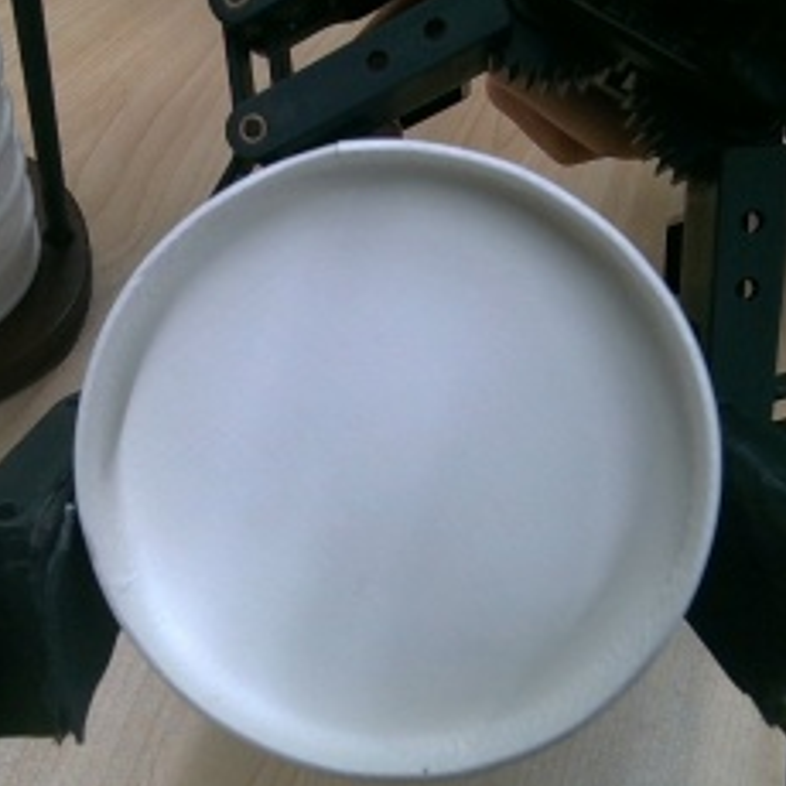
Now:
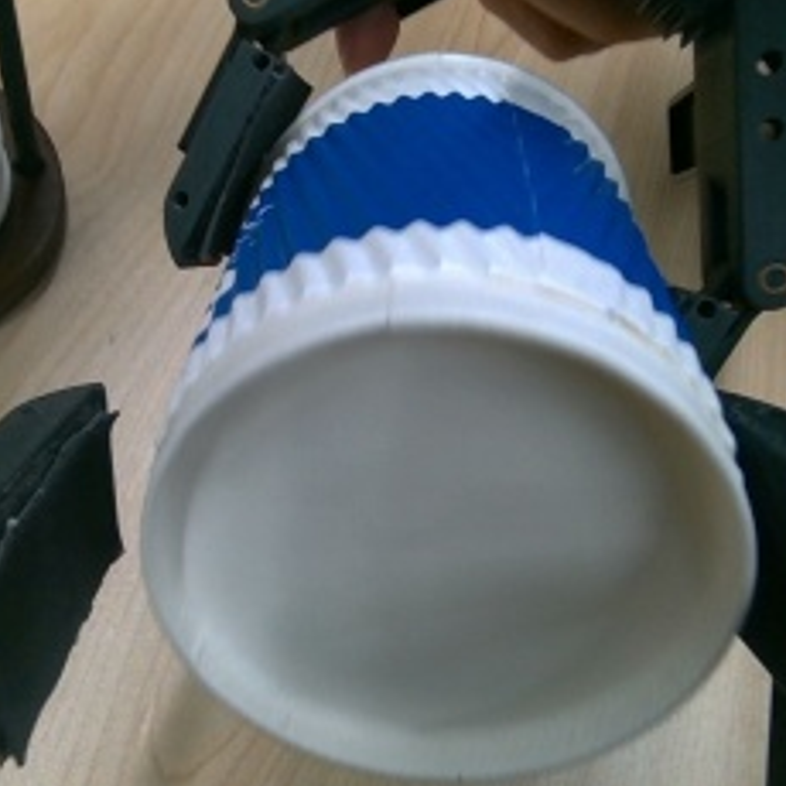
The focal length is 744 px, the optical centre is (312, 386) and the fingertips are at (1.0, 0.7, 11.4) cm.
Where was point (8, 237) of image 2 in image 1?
[33, 303]
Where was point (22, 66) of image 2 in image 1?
[55, 144]
